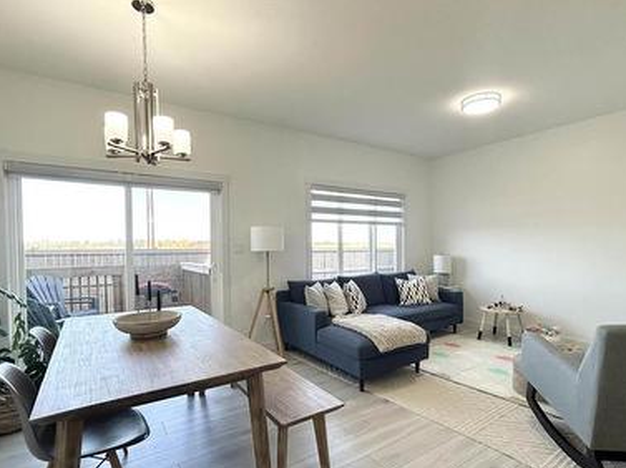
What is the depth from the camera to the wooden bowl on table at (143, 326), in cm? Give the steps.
Opposite edges: (112, 323), (180, 319)
Physical size parallel to the image plane ≈ 37.2 cm
Apparent size = √((180 - 112)² + (323 - 319)²) = 68 px
Focal length ≈ 330 px
Depth = focal length × physical size / apparent size = 330 × 37.2 / 68 = 180.5 cm
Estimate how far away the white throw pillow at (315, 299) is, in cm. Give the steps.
Opposite edges: (315, 282), (325, 312)
Physical size parallel to the image plane ≈ 35.4 cm
Apparent size = √((325 - 315)² + (312 - 282)²) = 32 px
Depth = focal length × physical size / apparent size = 330 × 35.4 / 32 = 365.1 cm
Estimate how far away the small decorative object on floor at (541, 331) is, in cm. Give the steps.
Opposite edges: (525, 328), (561, 336)
Physical size parallel to the image plane ≈ 36.0 cm
Apparent size = √((561 - 525)² + (336 - 328)²) = 37 px
Depth = focal length × physical size / apparent size = 330 × 36.0 / 37 = 321.1 cm
